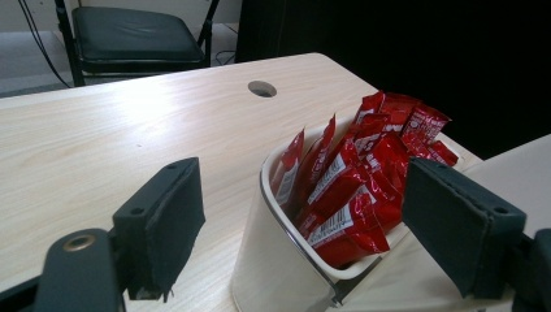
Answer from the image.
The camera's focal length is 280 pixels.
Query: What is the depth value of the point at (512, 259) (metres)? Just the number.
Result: 0.062
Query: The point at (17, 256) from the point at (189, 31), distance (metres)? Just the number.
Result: 1.060
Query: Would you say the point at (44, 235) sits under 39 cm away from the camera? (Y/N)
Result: Y
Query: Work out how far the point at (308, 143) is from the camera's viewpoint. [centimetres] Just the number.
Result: 17.4
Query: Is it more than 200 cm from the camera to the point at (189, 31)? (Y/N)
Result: N
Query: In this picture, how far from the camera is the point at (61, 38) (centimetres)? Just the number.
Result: 137.8
